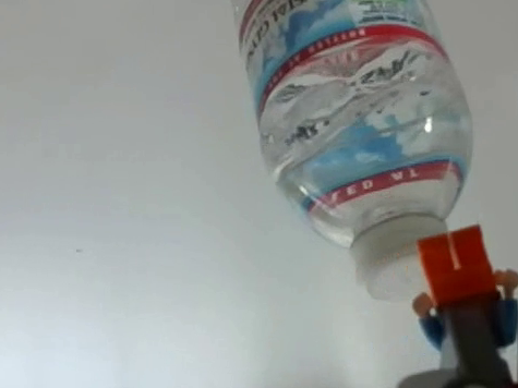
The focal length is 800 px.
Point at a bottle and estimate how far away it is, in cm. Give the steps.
Position in the image: (352, 81)
Edges: (253, 94), (446, 55)
Apparent size = sqrt((446 - 253)^2 + (94 - 55)^2) = 197 px
Real size ≈ 5.9 cm
Distance from the camera = focal length * real size / apparent size = 800 * 5.9 / 197 = 24.0 cm
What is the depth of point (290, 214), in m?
0.51
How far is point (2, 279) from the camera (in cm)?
50.5
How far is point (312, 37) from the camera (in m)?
0.23
